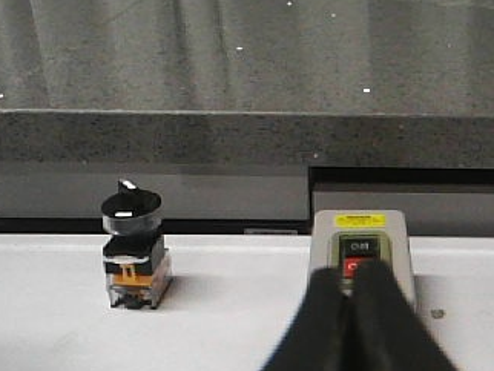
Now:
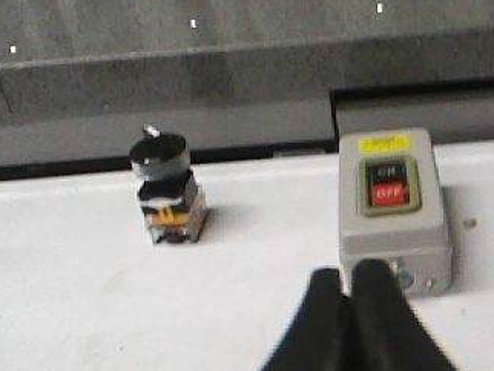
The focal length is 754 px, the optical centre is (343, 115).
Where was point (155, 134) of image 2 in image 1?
[131, 187]
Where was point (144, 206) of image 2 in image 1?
[108, 262]
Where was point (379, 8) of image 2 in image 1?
[365, 91]
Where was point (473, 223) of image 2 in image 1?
[441, 313]
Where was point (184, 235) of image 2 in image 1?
[144, 300]
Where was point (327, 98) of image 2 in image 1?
[305, 177]
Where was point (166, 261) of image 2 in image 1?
[121, 325]
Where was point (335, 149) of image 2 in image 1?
[308, 227]
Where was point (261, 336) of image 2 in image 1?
out of view
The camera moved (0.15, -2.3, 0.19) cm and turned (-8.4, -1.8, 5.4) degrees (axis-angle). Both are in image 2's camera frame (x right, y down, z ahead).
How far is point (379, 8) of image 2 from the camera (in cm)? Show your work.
Match in image 1: (365, 91)
Lens distortion: small
Corrected for the turn = (365, 91) rotated by (8.4, 1.8, -5.4) degrees = (382, -24)
Disparity in y = -24 − 8 = -32 px
Pixels from centre = -24 − 115 = -139 px
Depth = (focal length × move down − pixels from centre × move ahead) / disparity = (754 × (-2.3) − (-139) × 0.19) / (-32) = (-1734.2 − (-26.41)) / (-32) = -1707.79 / (-32) = 53.4 cm
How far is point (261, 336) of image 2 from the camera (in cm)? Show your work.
Match in image 1: out of view, so can't triangulate
Depth ≈ 40.3 cm
